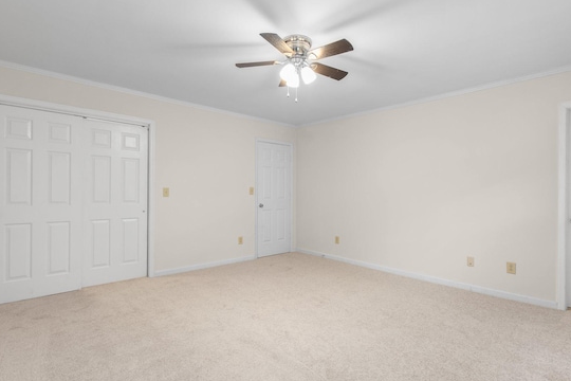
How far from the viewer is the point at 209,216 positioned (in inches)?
188

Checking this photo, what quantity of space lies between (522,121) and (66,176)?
5091 millimetres

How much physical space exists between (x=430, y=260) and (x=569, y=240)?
4.67 ft

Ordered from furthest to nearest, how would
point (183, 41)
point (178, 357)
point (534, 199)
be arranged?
point (534, 199) → point (183, 41) → point (178, 357)

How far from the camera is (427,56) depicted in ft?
9.31

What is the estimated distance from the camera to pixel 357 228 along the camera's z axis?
489 centimetres

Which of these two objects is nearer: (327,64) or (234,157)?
(327,64)

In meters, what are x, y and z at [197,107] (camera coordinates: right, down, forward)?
(-1.29, -1.21, 4.60)

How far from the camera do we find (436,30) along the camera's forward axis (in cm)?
238

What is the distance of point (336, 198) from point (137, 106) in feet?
10.6

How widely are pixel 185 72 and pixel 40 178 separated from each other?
6.39 feet

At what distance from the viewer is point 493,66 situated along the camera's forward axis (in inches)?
119

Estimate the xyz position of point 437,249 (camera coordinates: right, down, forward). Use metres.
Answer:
(1.98, 0.76, 3.95)

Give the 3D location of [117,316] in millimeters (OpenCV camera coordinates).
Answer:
(-1551, 1174, 2904)

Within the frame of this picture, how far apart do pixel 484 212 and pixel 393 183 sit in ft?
4.01

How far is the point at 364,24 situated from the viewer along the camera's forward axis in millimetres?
2329

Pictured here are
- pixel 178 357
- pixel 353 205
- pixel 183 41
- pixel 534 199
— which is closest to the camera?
pixel 178 357

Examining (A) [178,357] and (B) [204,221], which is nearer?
(A) [178,357]

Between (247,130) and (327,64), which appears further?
(247,130)

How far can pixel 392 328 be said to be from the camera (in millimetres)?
2621

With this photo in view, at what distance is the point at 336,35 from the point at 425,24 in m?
0.66

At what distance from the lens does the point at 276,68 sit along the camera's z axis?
320 centimetres

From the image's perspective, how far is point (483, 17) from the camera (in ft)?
7.20
